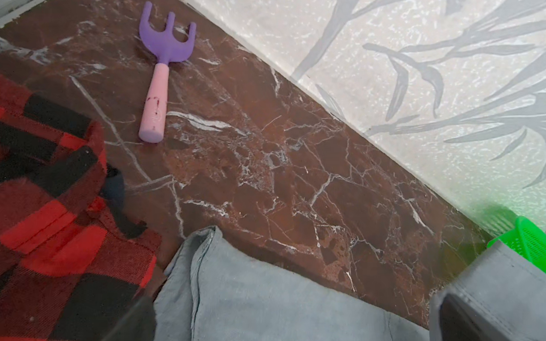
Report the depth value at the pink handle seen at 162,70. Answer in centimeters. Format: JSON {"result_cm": 37.5}
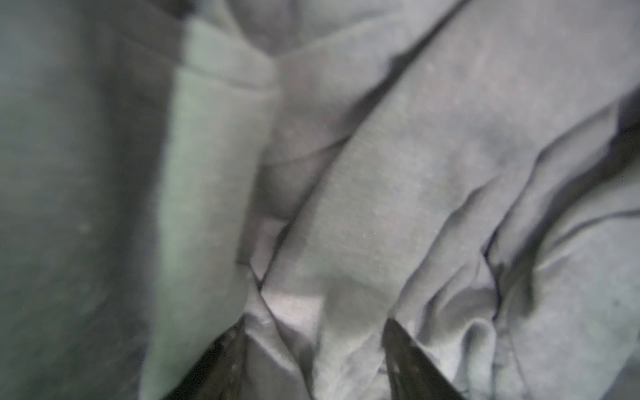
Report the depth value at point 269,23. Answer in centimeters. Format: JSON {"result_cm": 6.7}
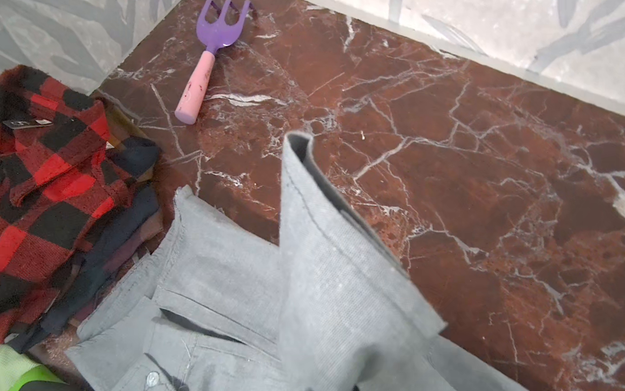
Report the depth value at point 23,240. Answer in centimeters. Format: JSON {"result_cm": 29.5}
